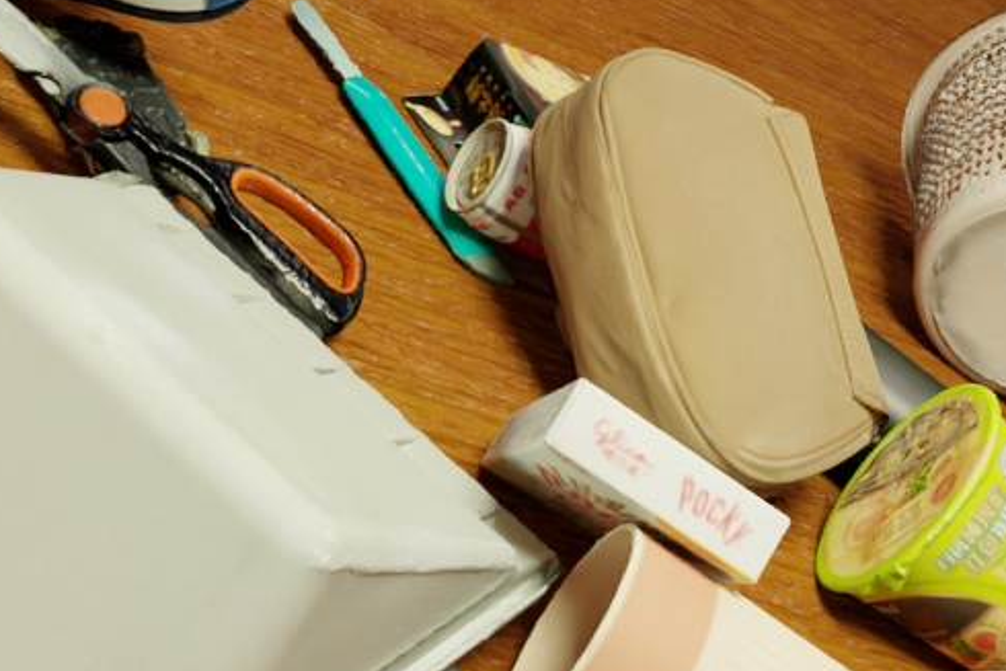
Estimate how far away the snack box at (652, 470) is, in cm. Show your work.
Edge pixels: (514, 412), (768, 563)
Physical span ≈ 10.7 cm
Span in pixels = sqrt((768 - 514)^2 + (563 - 412)^2) = 295 px
Focal length ≈ 1880 px
Distance = focal length * physical span / span in pixels = 1880 * 10.7 / 295 = 68.2 cm
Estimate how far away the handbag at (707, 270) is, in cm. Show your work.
Edge pixels: (636, 49), (761, 492)
Physical span ≈ 20.5 cm
Span in pixels = sqrt((761 - 636)^2 + (492 - 49)^2) = 460 px
Distance = focal length * physical span / span in pixels = 1880 * 20.5 / 460 = 83.8 cm
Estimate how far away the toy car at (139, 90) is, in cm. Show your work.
Edge pixels: (62, 14), (205, 147)
Physical span ≈ 8.1 cm
Span in pixels = sqrt((205 - 62)^2 + (147 - 14)^2) = 195 px
Distance = focal length * physical span / span in pixels = 1880 * 8.1 / 195 = 78.1 cm
